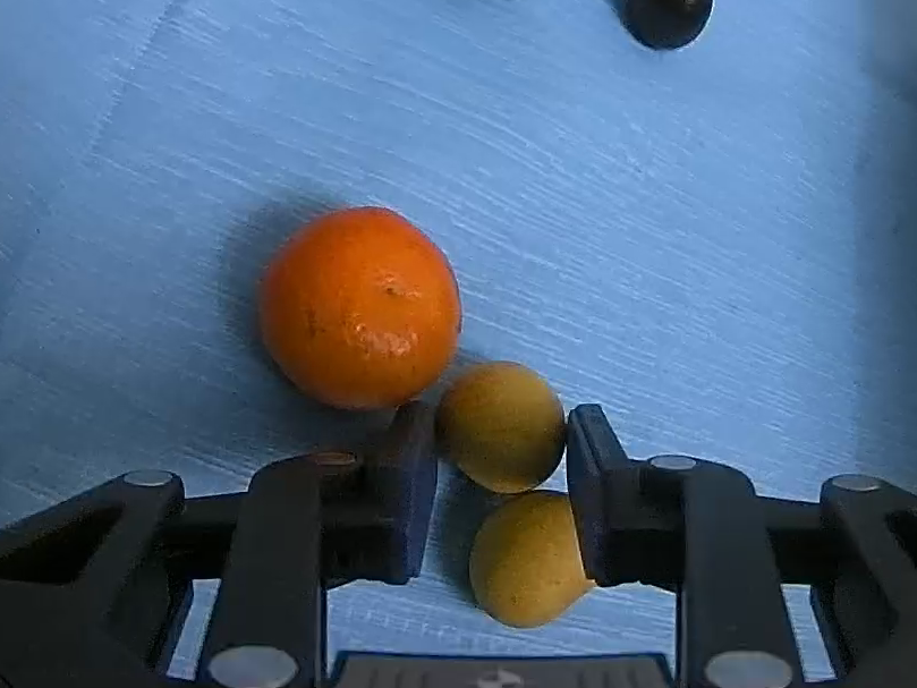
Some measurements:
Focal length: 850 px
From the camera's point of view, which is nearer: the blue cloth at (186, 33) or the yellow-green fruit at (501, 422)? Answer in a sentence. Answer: Of the blue cloth at (186, 33) and the yellow-green fruit at (501, 422), the shallower in depth is the yellow-green fruit.
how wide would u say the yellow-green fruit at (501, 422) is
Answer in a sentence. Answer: A gripper closing on the yellow-green fruit at (501, 422) needs an opening of about 1.0 inches.
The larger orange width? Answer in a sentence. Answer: From the image, the width of the larger orange is estimated at 1.5 inches.
